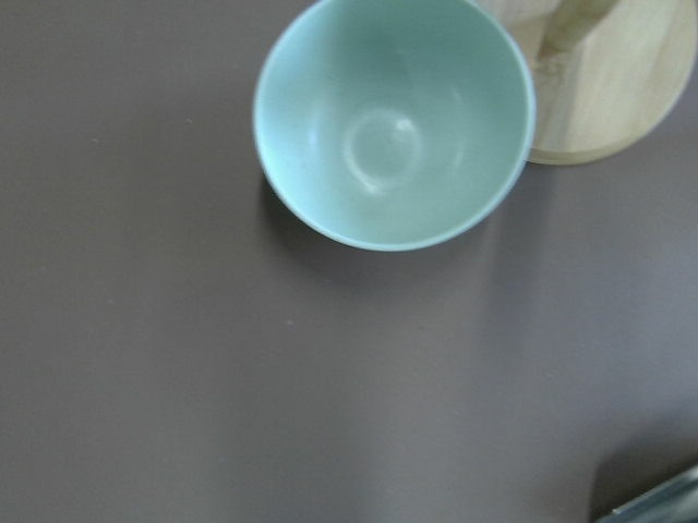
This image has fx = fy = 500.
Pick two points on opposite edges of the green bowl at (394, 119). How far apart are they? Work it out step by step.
Real size ~ 13.4 cm
Opposite edges: (254, 125), (533, 125)
Size in the image = 533 - 254 = 279 px
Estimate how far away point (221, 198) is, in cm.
30.4
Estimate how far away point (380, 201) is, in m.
0.29
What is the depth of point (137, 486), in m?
0.30
